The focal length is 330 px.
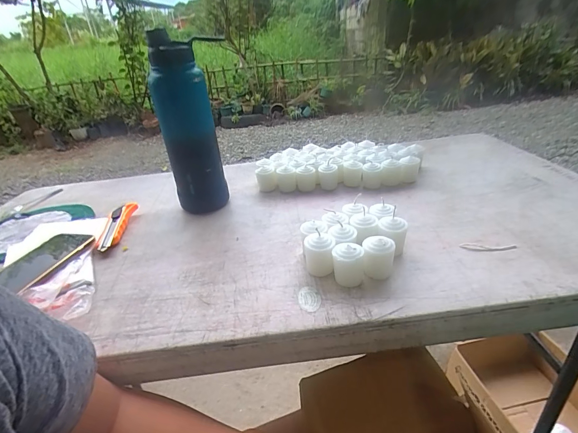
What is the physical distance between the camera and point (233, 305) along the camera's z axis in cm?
39.3

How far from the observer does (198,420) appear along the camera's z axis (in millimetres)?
341

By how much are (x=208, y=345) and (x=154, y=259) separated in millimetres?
191

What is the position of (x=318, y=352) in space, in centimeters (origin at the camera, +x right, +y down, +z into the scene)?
(3.2, 14.9, 36.3)

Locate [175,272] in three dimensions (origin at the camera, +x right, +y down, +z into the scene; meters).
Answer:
(-0.155, 0.077, 0.453)

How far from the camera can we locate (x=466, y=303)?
36.7cm

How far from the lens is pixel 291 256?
467 mm

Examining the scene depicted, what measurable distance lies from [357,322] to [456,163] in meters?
0.512

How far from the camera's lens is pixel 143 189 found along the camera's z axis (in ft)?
2.492

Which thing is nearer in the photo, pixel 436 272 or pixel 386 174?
pixel 436 272

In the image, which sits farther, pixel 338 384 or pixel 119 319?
pixel 338 384

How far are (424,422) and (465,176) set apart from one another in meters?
0.460

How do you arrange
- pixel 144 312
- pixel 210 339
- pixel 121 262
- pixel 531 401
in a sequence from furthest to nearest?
pixel 531 401 → pixel 121 262 → pixel 144 312 → pixel 210 339

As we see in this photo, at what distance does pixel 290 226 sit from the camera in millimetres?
537

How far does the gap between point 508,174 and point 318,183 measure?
370mm

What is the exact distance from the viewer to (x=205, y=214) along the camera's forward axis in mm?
604

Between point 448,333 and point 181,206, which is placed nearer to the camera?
point 448,333

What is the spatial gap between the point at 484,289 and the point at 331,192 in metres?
0.328

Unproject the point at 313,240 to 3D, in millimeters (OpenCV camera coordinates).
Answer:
(30, 29, 409)

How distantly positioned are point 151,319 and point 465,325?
0.355m

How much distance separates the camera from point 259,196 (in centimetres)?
65.8

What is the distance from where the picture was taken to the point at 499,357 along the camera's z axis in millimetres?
1060

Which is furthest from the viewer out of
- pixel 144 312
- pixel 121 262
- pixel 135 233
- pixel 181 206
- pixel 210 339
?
pixel 181 206
